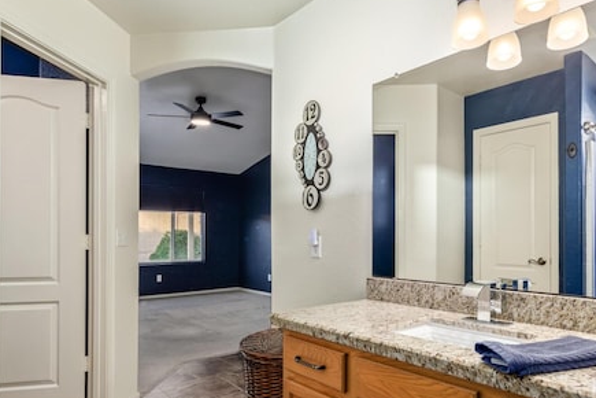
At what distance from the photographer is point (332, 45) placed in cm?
235

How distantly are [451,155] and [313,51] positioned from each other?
1179mm

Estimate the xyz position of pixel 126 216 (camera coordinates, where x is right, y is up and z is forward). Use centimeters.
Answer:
(-116, -13, 288)

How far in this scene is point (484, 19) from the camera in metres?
1.57

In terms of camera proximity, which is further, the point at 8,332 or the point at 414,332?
the point at 8,332

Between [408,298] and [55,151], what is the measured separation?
2292mm

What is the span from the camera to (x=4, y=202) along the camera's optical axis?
2554 millimetres

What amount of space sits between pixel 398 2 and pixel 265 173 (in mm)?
6640

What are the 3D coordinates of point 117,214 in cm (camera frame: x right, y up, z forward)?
(-118, -11, 277)

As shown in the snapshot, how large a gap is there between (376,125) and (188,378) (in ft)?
8.61

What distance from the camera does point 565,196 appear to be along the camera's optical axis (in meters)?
1.33

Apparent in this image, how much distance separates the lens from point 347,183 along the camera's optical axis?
217 centimetres

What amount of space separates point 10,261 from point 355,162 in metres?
2.15

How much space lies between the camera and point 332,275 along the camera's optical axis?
7.34 feet

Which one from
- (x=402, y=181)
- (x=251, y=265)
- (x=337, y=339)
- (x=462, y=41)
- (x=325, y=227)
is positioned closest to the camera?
(x=337, y=339)

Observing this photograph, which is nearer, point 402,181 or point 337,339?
point 337,339

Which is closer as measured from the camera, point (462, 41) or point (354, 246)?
point (462, 41)

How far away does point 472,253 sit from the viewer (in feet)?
5.21

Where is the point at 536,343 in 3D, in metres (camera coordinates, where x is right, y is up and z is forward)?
(0.64, -0.39, 1.01)

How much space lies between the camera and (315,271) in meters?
2.35

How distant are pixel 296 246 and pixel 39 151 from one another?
65.7 inches

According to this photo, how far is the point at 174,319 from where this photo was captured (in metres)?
5.82

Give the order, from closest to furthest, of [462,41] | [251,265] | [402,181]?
[462,41] → [402,181] → [251,265]
